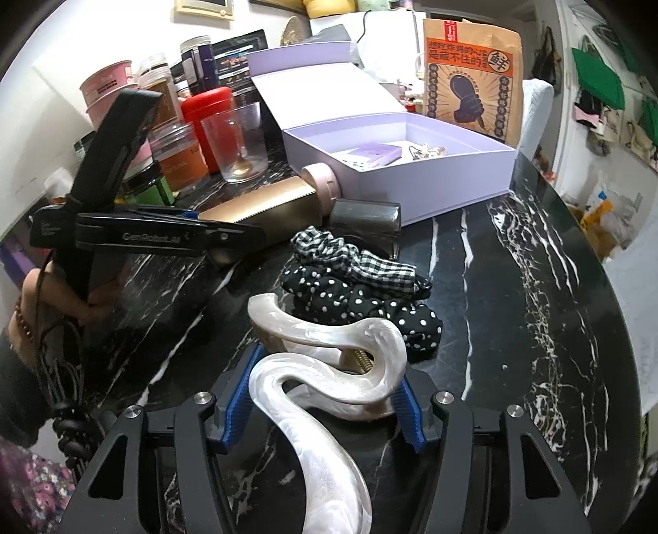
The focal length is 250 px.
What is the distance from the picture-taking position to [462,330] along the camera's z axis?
134 mm

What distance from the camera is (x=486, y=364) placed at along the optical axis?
11.5cm

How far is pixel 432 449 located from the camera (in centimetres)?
6.0

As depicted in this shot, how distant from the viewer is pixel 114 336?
0.536 feet

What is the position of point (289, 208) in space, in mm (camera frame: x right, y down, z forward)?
(-28, -58, 196)

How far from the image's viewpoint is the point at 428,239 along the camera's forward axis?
0.194m

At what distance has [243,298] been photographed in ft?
0.576

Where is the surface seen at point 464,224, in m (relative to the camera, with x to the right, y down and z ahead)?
(0.129, -0.052, 0.203)

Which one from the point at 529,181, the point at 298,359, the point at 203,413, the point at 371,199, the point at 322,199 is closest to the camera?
the point at 203,413

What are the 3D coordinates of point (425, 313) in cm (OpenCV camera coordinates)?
(5.2, 1.7, 12.2)

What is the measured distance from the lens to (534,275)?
0.151 meters

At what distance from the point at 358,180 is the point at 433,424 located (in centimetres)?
15.9

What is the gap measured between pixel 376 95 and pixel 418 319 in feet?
1.387

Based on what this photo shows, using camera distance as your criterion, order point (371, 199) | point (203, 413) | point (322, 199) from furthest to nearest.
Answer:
1. point (322, 199)
2. point (371, 199)
3. point (203, 413)

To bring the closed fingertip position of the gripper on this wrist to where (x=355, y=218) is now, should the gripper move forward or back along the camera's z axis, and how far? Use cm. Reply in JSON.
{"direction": "forward", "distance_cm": 2.5}

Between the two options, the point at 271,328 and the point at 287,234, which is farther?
the point at 287,234

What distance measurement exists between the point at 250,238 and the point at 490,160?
24.5 cm

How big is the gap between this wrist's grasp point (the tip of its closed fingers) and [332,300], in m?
0.027

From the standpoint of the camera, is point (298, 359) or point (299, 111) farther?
point (299, 111)

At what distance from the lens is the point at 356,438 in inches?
4.04

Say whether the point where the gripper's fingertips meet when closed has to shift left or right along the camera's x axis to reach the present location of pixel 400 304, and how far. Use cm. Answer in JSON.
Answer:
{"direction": "right", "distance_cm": 3.9}

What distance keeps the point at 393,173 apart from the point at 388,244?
0.204 ft

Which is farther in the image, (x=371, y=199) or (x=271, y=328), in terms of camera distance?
(x=371, y=199)

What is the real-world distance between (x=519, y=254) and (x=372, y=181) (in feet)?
0.462

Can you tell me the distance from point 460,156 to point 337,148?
0.222 metres

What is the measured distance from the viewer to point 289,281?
0.150m

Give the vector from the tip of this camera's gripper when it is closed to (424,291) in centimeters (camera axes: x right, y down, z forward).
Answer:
(5.5, -3.0, 0.6)
